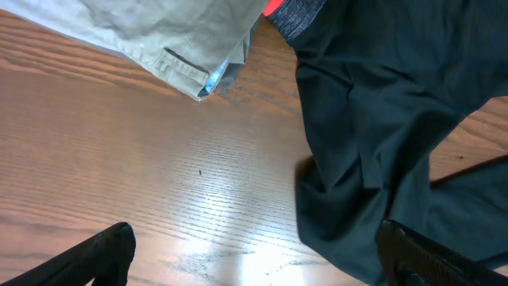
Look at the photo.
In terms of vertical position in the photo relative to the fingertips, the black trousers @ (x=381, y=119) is further up.
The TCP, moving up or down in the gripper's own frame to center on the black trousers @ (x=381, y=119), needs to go 3.5 cm down.
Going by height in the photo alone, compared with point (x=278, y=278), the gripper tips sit higher.
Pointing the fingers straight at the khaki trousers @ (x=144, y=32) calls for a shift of 10.1 cm left and 6.0 cm up.
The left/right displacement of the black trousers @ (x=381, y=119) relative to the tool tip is 14.8 cm right.
